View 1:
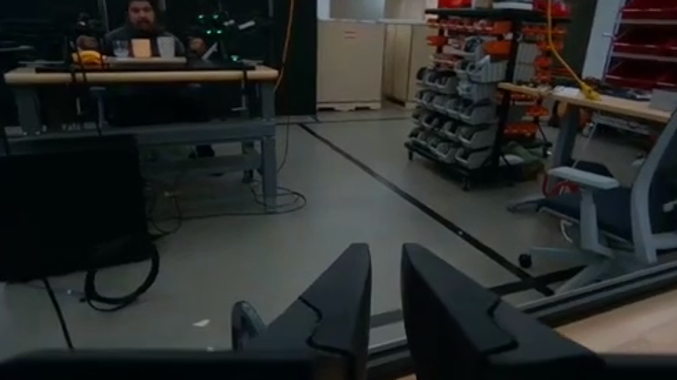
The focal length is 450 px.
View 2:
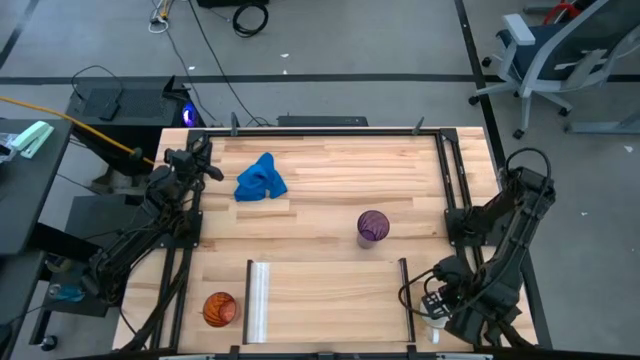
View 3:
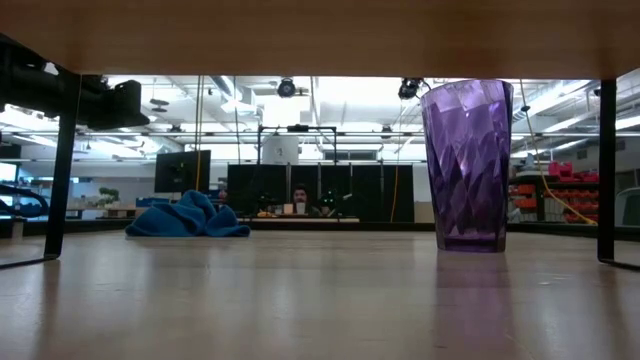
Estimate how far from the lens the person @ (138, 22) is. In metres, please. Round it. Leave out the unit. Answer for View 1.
2.5
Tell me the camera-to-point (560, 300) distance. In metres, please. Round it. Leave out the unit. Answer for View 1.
0.4
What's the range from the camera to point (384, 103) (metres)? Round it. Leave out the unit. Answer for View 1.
5.6
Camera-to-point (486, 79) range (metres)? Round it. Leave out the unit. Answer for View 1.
3.0
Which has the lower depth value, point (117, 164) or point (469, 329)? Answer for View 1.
point (469, 329)
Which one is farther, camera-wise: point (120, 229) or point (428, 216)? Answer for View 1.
point (428, 216)
